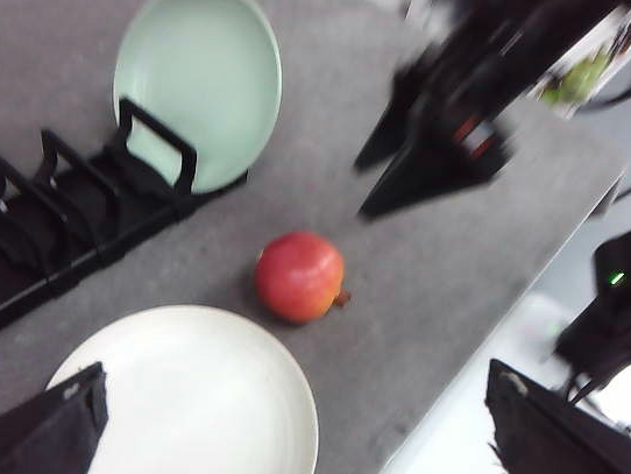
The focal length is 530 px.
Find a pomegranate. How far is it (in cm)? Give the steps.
Position in the image: (299, 270)
Endpoints: (258, 295), (341, 258)
Size in pixels = sqrt((341 - 258)**2 + (295 - 258)**2) = 91 px
True size ~ 8.2 cm
Distance = focal length * true size / size in pixels = 530 * 8.2 / 91 = 47.8 cm
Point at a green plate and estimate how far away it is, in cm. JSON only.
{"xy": [198, 58], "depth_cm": 55.8}
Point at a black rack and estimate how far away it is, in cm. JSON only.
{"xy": [71, 221], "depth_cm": 43.7}
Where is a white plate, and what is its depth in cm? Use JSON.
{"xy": [211, 436], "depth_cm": 41.1}
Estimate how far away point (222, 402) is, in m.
0.43
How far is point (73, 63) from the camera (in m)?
0.69
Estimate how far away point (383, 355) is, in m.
0.50
